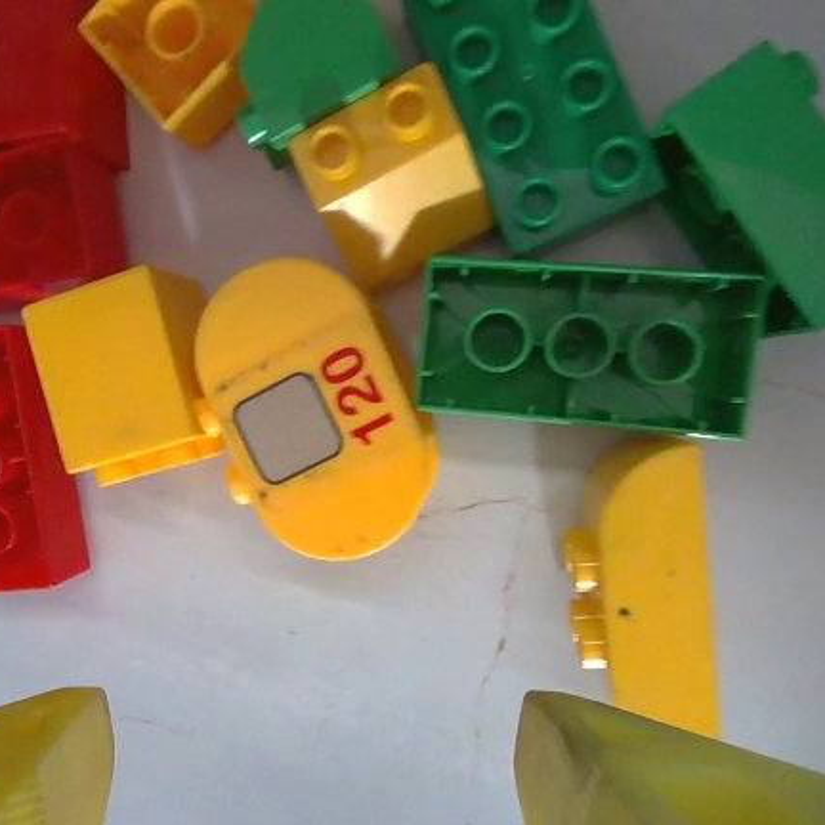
Which sideways direction should the gripper take to line up with the yellow brick at pixel (388, 170)?
right

Moving forward 20 cm, would the gripper's fingertips stop short of the chunky green plastic brick at pixel (629, 348)? True or false?
false

Looking across the image horizontally, which side of the gripper fingers is the chunky green plastic brick at pixel (629, 348) on?
right

The chunky green plastic brick at pixel (629, 348) stays where it is. Does the yellow brick at pixel (388, 170) need to move up or down in the image to get there?
down

Does moving the gripper forward 6 cm result in the fingertips passing the yellow brick at pixel (388, 170)? True or false?
false

